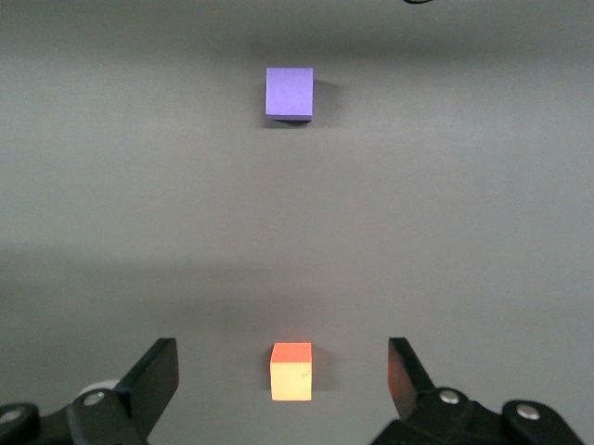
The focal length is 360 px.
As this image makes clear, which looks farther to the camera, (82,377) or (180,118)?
(82,377)

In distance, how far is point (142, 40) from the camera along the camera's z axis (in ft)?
1.698

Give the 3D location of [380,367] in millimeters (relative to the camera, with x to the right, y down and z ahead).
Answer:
(133, 237, 589)

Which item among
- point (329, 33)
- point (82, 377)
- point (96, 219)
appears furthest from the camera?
point (82, 377)

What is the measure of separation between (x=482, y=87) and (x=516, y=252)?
253 mm

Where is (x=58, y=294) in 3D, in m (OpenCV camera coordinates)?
(-0.401, 0.117, 0.590)

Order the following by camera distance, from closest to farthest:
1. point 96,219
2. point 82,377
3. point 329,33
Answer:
point 329,33
point 96,219
point 82,377

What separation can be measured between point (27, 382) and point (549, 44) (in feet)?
3.236

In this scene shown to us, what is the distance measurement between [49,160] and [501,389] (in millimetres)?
812

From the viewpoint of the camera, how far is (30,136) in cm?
54.8

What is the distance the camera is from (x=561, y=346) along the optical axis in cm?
56.9

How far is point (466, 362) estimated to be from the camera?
0.581 m

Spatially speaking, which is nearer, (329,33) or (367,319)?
(329,33)

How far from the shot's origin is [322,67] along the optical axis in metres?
0.514

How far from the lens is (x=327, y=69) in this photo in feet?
1.687

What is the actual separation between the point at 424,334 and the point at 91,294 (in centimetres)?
54.8

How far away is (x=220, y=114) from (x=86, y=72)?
0.209 m

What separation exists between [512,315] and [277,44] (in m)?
0.548

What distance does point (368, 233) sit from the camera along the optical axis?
1.810 feet

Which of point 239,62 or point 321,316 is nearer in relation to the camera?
point 239,62

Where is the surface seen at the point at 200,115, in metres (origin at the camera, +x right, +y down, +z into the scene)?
(-0.146, -0.161, 0.532)

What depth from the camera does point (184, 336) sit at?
59.4cm

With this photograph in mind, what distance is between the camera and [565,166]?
1.716ft
